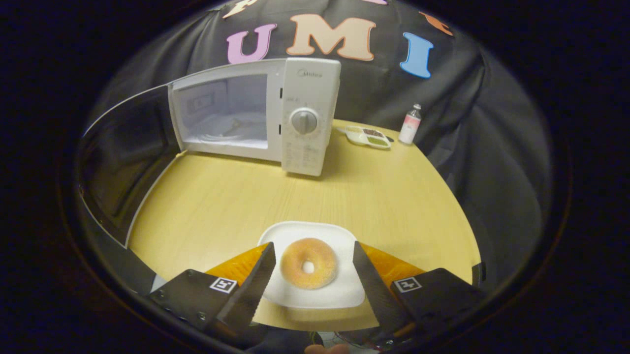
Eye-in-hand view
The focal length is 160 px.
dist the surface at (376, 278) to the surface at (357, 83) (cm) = 79
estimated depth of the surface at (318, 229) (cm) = 23
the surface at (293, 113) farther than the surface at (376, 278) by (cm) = 16
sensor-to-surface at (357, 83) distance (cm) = 59
